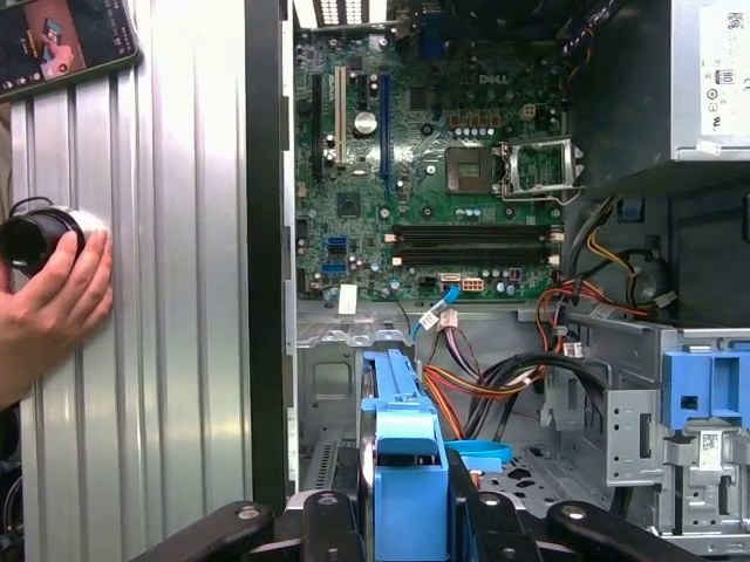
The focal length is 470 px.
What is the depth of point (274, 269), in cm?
26.8
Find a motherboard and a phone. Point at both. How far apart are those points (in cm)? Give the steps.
Motherboard: pixel (404, 120), depth ≈ 42.1 cm
Phone: pixel (55, 41), depth ≈ 42.3 cm
Difference across the image ≈ 33.0 cm
Depth difference = 42.3 − 42.1 = 0.2 cm
Total distance = √(difference across the image² + depth difference²) = √(33.0² + 0.2²) = 33.0 cm
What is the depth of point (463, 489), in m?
0.122
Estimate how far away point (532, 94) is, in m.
0.421
